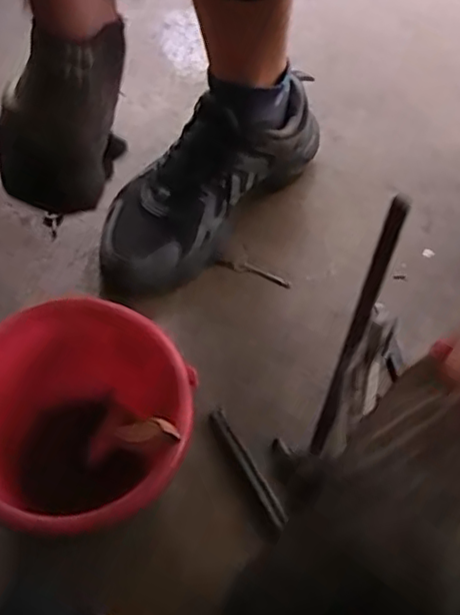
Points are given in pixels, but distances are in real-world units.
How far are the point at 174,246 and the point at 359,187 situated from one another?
23.9 cm

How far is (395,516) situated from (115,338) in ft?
0.819

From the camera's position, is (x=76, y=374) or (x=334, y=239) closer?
(x=76, y=374)

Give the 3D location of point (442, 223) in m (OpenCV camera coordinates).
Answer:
(0.224, -0.089, 0.662)

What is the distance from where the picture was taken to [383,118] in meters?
0.757

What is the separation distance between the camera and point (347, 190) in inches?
26.93

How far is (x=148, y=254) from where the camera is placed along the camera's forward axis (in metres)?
0.570

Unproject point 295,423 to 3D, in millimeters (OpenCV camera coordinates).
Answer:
(54, 95, 531)

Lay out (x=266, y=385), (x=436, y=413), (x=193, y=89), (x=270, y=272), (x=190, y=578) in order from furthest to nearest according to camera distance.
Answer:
(x=193, y=89) > (x=270, y=272) > (x=266, y=385) > (x=190, y=578) > (x=436, y=413)

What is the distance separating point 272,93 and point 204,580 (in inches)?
15.95

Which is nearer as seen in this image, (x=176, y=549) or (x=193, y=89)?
(x=176, y=549)

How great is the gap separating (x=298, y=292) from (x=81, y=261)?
214 millimetres

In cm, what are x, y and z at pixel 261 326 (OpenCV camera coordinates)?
(2.9, 1.6, 58.2)

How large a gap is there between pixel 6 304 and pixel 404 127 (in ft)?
1.652

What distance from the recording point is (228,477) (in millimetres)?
518

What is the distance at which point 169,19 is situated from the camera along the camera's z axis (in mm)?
852

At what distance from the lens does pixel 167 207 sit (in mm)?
570

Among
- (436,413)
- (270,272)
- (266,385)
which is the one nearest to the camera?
(436,413)

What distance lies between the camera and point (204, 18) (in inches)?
19.82

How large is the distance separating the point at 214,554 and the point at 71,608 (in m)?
0.108

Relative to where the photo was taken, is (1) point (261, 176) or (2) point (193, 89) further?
(2) point (193, 89)

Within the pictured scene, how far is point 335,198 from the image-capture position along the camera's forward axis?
0.676 meters

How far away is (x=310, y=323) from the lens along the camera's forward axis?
58.9 centimetres
